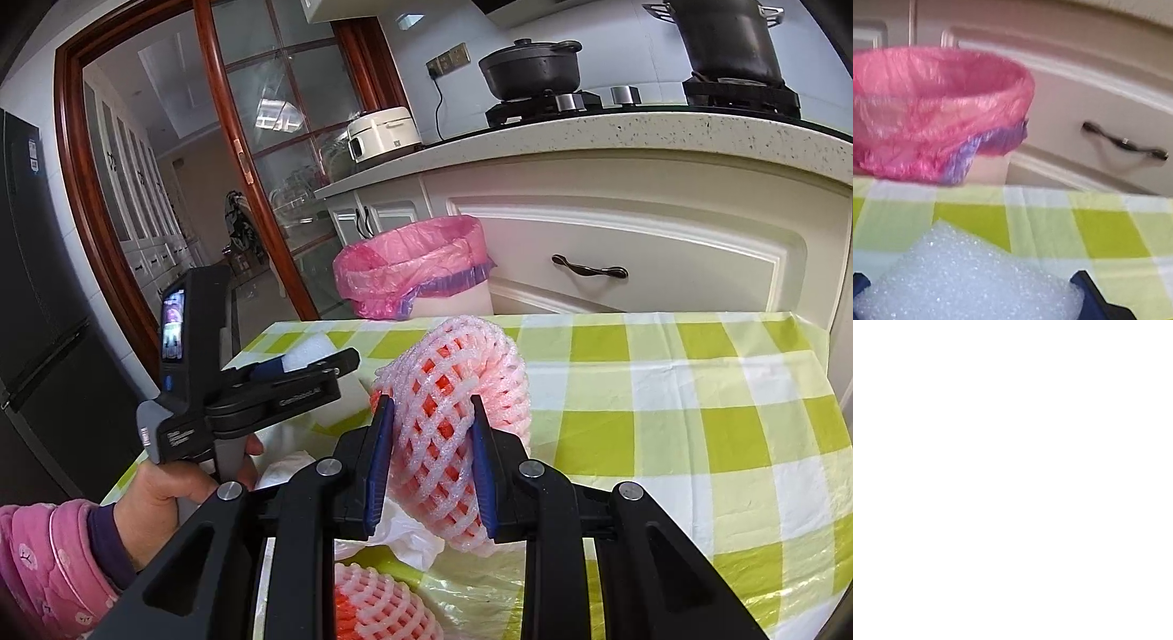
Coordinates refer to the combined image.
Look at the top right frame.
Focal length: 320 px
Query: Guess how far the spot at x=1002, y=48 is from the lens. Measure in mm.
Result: About 467mm.
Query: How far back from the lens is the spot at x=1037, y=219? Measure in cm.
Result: Around 25.0cm.
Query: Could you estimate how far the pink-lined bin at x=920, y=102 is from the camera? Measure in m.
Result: It's 0.247m away.
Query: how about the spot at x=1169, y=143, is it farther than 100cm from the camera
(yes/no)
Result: No
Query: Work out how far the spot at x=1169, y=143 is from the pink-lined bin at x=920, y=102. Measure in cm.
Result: Approximately 33.4cm.
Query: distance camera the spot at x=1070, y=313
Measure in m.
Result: It's roughly 0.097m from the lens.
